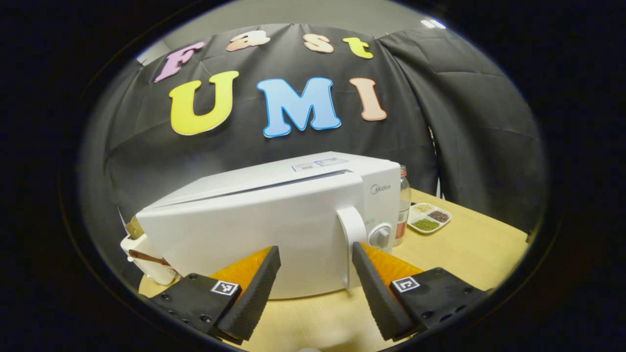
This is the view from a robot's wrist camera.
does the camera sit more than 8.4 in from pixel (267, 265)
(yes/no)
no
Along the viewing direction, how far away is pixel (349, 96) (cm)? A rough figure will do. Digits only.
70
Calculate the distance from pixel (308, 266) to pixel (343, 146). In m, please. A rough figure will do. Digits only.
0.64
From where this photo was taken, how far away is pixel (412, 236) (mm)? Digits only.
373
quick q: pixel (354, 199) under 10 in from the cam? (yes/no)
yes
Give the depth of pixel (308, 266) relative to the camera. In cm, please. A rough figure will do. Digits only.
19
